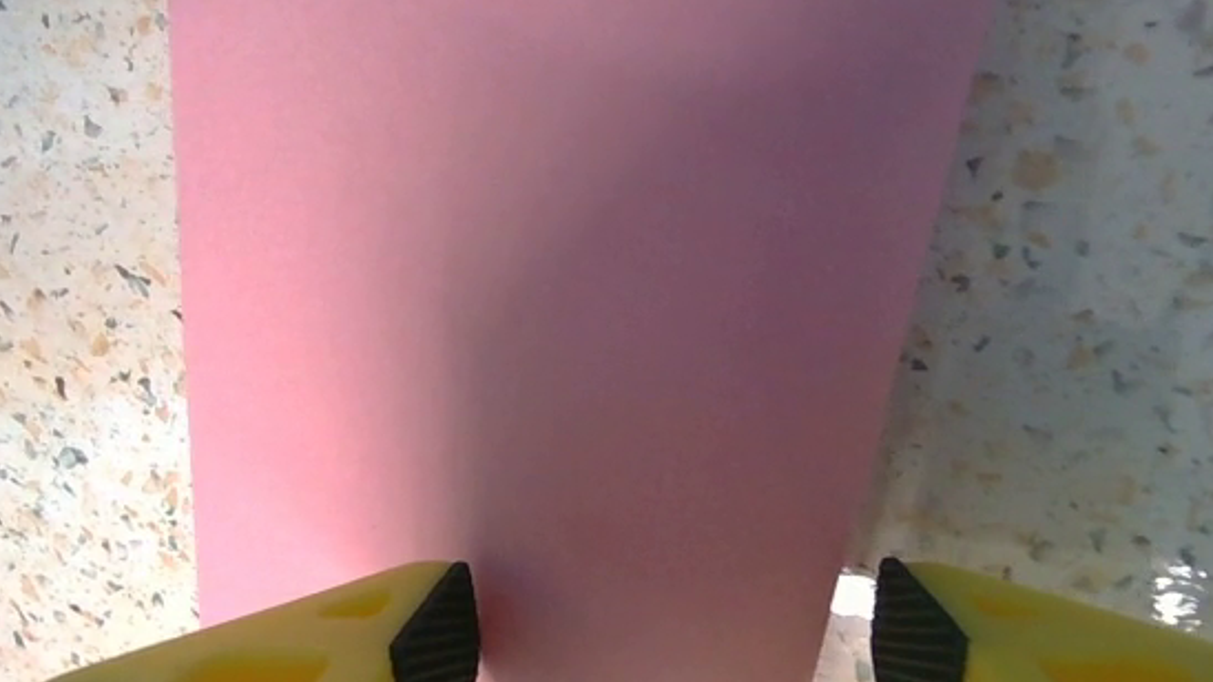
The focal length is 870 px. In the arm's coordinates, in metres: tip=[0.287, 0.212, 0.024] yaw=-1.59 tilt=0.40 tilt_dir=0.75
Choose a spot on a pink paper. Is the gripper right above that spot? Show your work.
Pink paper: pixel (574, 43)
Spot straight below the gripper: (711, 540)
Gap right in the picture ≈ -0.015 m
Gap up in the picture ≈ 0.060 m
Picture right, in the arm's axes = (cos(yaw), sin(yaw)) = (cos(-1.59), sin(-1.59)) = (-0.019, -1.000)
Picture up, in the arm's axes = (-sin(yaw), cos(yaw)) = (1.000, -0.019)
Move = gap right × picture right + gap up × picture up = -0.015 × (-0.019, -1.000) + 0.060 × (1.000, -0.019) = (0.060, 0.014) m
Target = tip + move = (0.287, 0.212) + (0.060, 0.014) = (0.347, 0.226) m
Length of the move = √(0.060² + 0.014²) = 0.062 m
Lined up (within 0.02 m)? 0.062 ≥ 0.02, so no
